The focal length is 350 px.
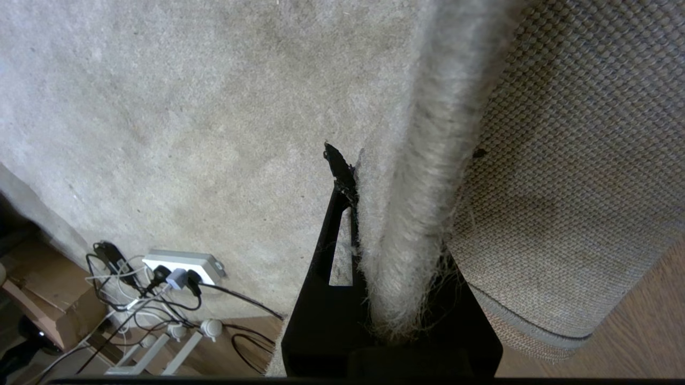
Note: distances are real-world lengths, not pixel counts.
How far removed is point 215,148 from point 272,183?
0.097m

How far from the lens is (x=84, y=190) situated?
791 mm

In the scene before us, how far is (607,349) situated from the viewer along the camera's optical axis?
41.8 centimetres

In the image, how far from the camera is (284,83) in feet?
1.267

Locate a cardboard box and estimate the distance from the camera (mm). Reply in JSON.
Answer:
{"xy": [43, 289], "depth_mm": 1110}

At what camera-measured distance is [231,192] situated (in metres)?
0.553

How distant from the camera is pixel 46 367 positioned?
1549 mm

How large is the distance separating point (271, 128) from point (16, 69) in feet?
1.730

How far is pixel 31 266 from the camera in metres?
1.133

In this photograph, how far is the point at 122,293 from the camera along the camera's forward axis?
44.76 inches

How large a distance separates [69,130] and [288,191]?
48.2 cm

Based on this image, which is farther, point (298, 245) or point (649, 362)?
point (298, 245)

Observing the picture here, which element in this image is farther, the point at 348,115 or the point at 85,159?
the point at 85,159

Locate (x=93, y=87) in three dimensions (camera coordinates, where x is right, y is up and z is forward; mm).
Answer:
(-390, 173, 541)

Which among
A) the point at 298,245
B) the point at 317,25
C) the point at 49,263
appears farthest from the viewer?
the point at 49,263

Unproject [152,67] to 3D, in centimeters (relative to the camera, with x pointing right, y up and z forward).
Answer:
(-25.3, 17.3, 45.8)

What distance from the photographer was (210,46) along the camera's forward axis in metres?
0.398

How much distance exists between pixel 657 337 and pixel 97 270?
4.365 feet

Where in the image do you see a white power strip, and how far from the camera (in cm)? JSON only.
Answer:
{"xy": [181, 264], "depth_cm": 72.8}
